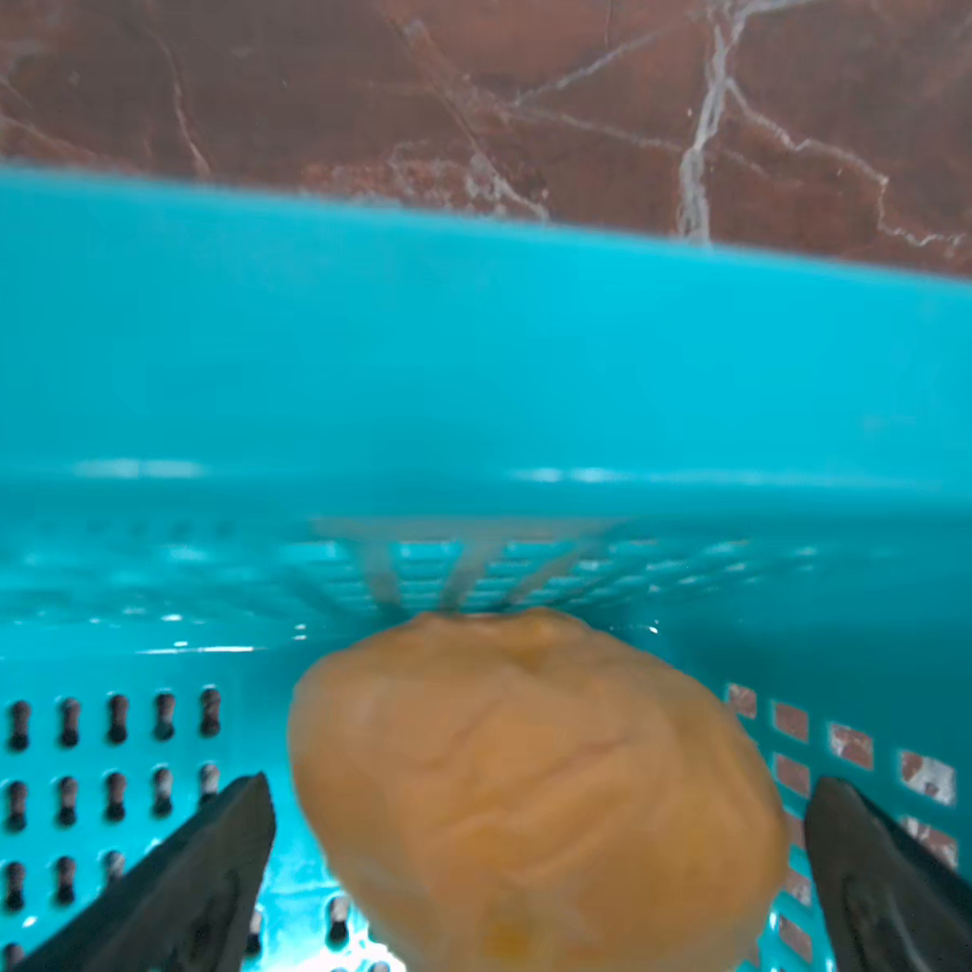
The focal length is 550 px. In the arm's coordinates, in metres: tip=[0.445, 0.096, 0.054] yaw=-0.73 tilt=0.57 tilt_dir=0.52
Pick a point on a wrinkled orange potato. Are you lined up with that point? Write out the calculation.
Wrinkled orange potato: pixel (539, 801)
Where the gripper would land: (538, 802)
Gap right in the image ≈ -0.004 m
Gap up in the image ≈ 0.009 m
Image right, in the arm's axes = (cos(yaw), sin(yaw)) = (cos(-0.73), sin(-0.73)) = (0.745, -0.667)
Image up, in the arm's axes = (-sin(yaw), cos(yaw)) = (0.667, 0.745)
Move = gap right * image right + gap up * image up = -0.004 * (0.745, -0.667) + 0.009 * (0.667, 0.745) = (0.003, 0.009) m
Target = tip + move = (0.445, 0.096) + (0.003, 0.009) = (0.448, 0.105) m
Length of the move = sqrt(0.003^2 + 0.009^2) = 0.009 m
Lined up (within 0.02 m)? 0.009 < 0.02, so yes
